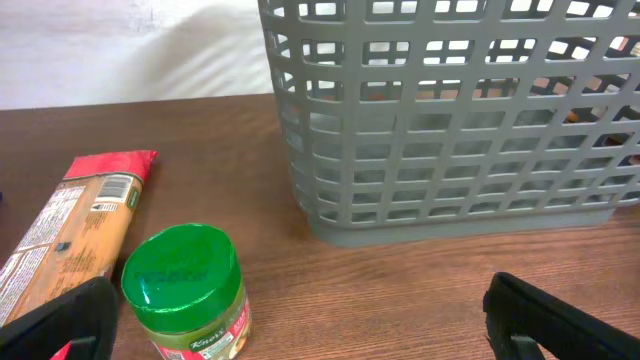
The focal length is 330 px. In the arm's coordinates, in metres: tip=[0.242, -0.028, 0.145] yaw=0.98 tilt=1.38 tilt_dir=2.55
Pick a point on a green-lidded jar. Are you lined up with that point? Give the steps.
Green-lidded jar: at (187, 291)
Going straight down, the gripper lands: below the picture
Error right in the picture ≈ -0.074 m
Error up in the picture ≈ 0.051 m
Picture right, in the arm's axes = (cos(yaw), sin(yaw)) = (cos(0.98), sin(0.98)) = (0.557, 0.830)
Picture up, in the arm's axes = (-sin(yaw), cos(yaw)) = (-0.830, 0.557)
Move = error right * picture right + error up * picture up = -0.074 * (0.557, 0.830) + 0.051 * (-0.830, 0.557) = (-0.084, -0.033) m
New position = tip + move = (0.242, -0.028) + (-0.084, -0.033) = (0.158, -0.061) m
Length of the move = sqrt((-0.084)^2 + (-0.033)^2) = 0.090 m
Lined up (within 0.02 m)? 0.090 >= 0.02, so no
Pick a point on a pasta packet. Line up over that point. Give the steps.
Pasta packet: at (75, 235)
Going straight down, the gripper lands: below the picture
Error right in the picture ≈ -0.215 m
Error up in the picture ≈ 0.140 m
Picture right, in the arm's axes = (cos(yaw), sin(yaw)) = (cos(0.98), sin(0.98)) = (0.557, 0.830)
Picture up, in the arm's axes = (-sin(yaw), cos(yaw)) = (-0.830, 0.557)
Move = error right * picture right + error up * picture up = -0.215 * (0.557, 0.830) + 0.140 * (-0.830, 0.557) = (-0.236, -0.100) m
New position = tip + move = (0.242, -0.028) + (-0.236, -0.100) = (0.006, -0.128) m
Length of the move = sqrt((-0.236)^2 + (-0.100)^2) = 0.256 m
Already lined up (within 0.02 m)? 0.256 >= 0.02, so no
